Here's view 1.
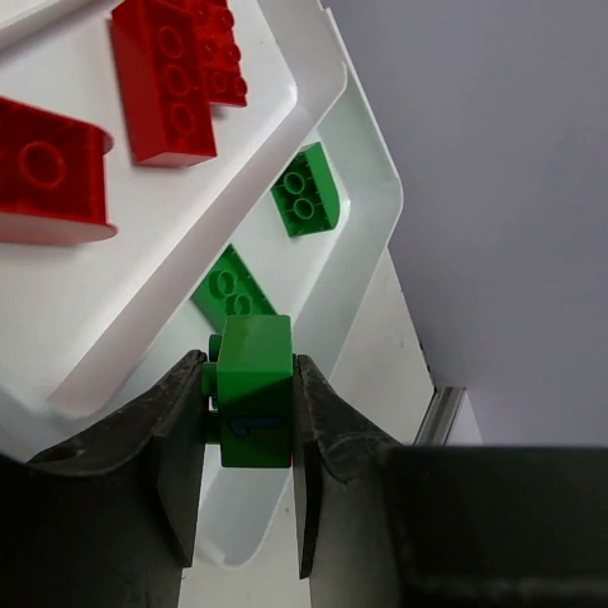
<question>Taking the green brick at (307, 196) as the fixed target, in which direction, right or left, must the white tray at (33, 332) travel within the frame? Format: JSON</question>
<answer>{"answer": "right"}</answer>
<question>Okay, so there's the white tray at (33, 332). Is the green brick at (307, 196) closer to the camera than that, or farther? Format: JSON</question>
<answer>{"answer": "farther"}</answer>
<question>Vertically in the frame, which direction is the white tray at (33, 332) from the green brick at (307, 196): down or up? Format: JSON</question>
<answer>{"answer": "down"}</answer>
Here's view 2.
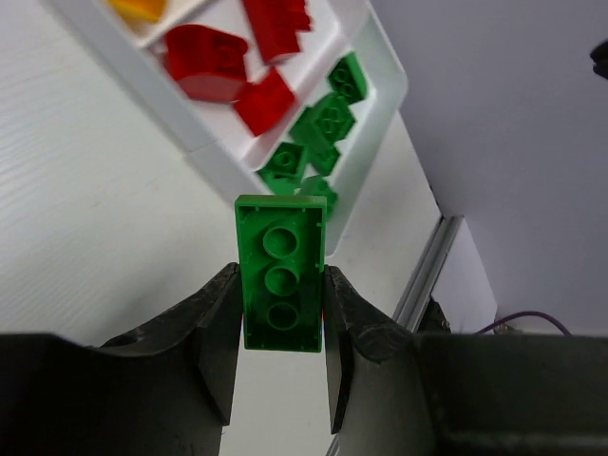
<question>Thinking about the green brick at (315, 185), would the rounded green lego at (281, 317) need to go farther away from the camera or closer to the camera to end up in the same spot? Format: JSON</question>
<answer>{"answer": "farther"}</answer>
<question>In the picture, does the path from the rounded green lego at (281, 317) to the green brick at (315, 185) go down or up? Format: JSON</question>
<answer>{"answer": "up"}</answer>
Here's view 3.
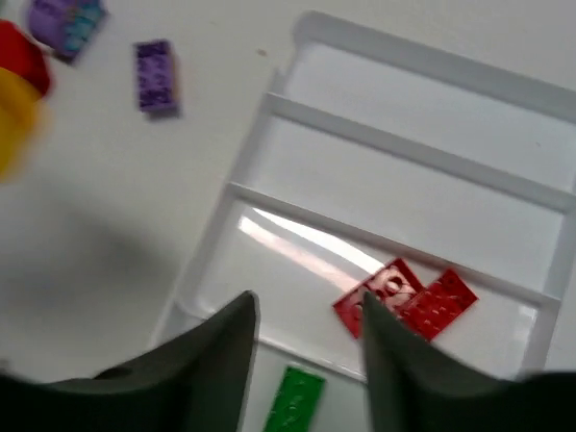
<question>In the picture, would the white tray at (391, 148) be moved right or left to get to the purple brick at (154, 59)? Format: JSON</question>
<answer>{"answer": "left"}</answer>
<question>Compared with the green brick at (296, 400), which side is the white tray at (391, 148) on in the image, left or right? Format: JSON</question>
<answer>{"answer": "right"}</answer>
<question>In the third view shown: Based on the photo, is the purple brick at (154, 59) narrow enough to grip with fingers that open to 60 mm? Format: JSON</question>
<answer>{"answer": true}</answer>
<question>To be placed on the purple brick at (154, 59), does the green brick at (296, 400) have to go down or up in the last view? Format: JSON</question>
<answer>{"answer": "up"}</answer>
